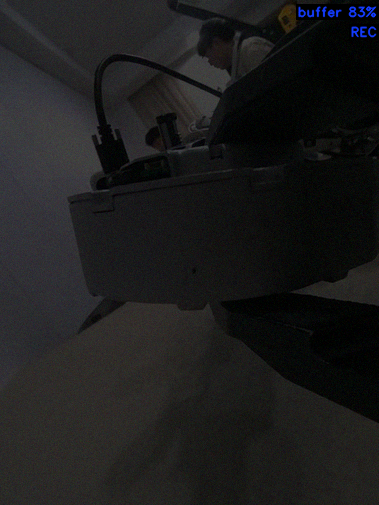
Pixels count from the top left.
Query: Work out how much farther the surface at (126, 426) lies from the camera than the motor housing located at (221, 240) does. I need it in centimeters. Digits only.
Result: 20.7
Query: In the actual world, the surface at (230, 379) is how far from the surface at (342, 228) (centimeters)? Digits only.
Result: 19.9
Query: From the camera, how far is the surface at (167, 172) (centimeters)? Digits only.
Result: 9.3
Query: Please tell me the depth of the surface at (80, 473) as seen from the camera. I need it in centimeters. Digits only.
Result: 26.2
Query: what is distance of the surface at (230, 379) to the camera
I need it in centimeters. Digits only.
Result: 24.9
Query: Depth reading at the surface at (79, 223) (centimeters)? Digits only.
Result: 9.2
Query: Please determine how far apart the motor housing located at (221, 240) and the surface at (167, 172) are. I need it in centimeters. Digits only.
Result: 3.2
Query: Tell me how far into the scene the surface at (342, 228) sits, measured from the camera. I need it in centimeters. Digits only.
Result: 8.1
